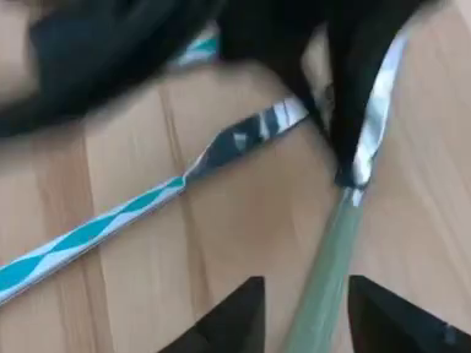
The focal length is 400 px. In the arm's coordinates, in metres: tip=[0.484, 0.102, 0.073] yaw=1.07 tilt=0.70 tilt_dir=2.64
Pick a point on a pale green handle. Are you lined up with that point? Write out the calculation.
Pale green handle: pixel (310, 321)
Going straight down, the gripper lands at: (292, 317)
Offset right in the image ≈ 0.008 m
Offset up in the image ≈ -0.002 m
Image right, in the arm's axes = (cos(yaw), sin(yaw)) = (cos(1.07), sin(1.07)) = (0.480, 0.877)
Image up, in the arm's axes = (-sin(yaw), cos(yaw)) = (-0.877, 0.480)
Move = offset right · image right + offset up · image up = 0.008 · (0.480, 0.877) + (-0.002) · (-0.877, 0.480) = (0.006, 0.006) m
Goal = tip + move = (0.484, 0.102) + (0.006, 0.006) = (0.490, 0.108) m
Distance to move = √(0.006² + 0.006²) = 0.008 m
Lined up (within 0.02 m)? 0.008 < 0.02, so yes
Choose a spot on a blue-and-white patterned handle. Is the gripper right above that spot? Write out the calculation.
Blue-and-white patterned handle: pixel (57, 265)
Going straight down, the gripper lands at: (292, 317)
Offset right in the image ≈ -0.108 m
Offset up in the image ≈ 0.022 m
Image right, in the arm's axes = (cos(yaw), sin(yaw)) = (cos(1.07), sin(1.07)) = (0.480, 0.877)
Image up, in the arm's axes = (-sin(yaw), cos(yaw)) = (-0.877, 0.480)
Move = offset right · image right + offset up · image up = -0.108 · (0.480, 0.877) + 0.022 · (-0.877, 0.480) = (-0.071, -0.084) m
Goal = tip + move = (0.484, 0.102) + (-0.071, -0.084) = (0.413, 0.018) m
Distance to move = √((-0.071)² + (-0.084)²) = 0.110 m
Lined up (within 0.02 m)? 0.110 ≥ 0.02, so no
